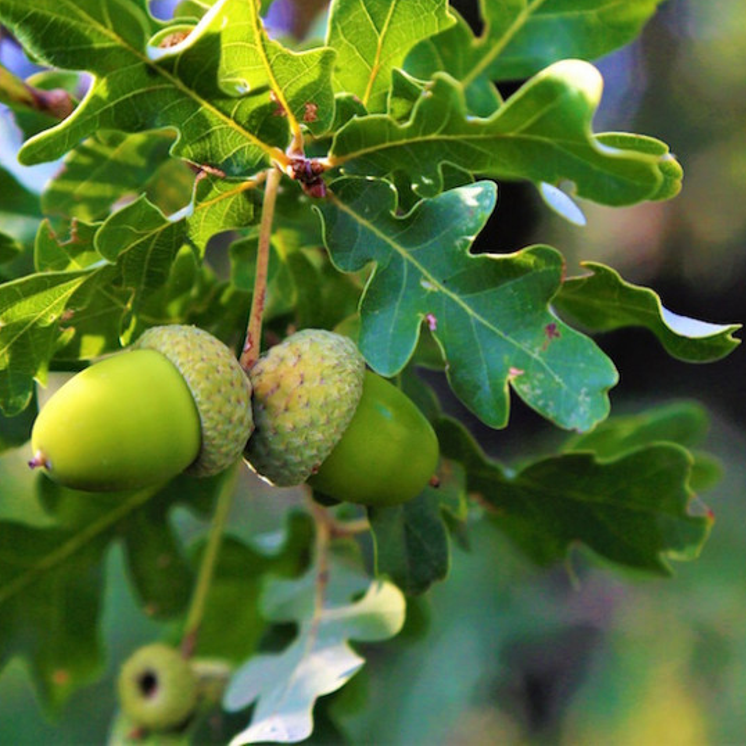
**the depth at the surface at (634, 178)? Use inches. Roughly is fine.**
7

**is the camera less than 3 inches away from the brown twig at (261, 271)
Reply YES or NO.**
NO

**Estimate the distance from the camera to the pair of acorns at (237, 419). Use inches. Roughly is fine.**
8

